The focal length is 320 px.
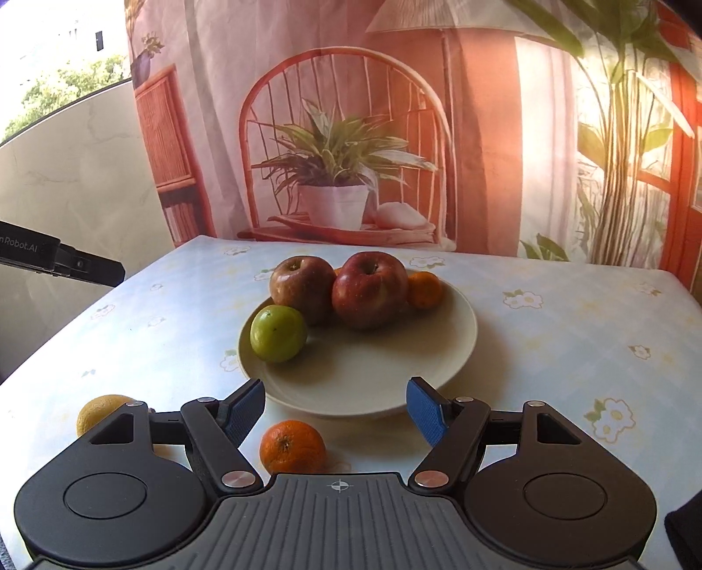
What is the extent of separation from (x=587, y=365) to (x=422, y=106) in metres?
0.414

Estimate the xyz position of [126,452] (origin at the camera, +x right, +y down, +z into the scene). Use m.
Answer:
(-0.048, 0.033, 0.057)

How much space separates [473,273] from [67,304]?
1.183 meters

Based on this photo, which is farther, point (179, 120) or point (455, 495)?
point (179, 120)

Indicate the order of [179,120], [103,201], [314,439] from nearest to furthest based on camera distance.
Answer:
[314,439]
[179,120]
[103,201]

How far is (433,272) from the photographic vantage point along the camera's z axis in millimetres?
375

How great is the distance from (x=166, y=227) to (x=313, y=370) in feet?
3.083

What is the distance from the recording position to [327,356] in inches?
10.46

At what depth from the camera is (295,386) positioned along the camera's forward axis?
0.242m

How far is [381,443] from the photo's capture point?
193mm

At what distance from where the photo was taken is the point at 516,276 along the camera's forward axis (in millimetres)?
340

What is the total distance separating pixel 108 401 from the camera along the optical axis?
0.180 metres

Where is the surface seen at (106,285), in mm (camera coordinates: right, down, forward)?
(-158, -14, 184)

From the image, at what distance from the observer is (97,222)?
818mm

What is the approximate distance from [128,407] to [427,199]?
1.674 feet

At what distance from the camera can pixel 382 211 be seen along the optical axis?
0.539 m

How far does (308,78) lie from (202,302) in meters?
0.399

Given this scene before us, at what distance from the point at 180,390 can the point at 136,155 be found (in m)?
0.918

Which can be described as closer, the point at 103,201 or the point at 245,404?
the point at 245,404

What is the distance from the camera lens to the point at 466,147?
429 mm

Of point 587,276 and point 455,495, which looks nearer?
point 455,495

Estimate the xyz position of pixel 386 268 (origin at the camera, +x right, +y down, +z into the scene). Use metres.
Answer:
(0.040, -0.031, 0.263)

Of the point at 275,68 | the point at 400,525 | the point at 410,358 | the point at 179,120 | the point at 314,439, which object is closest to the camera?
the point at 400,525
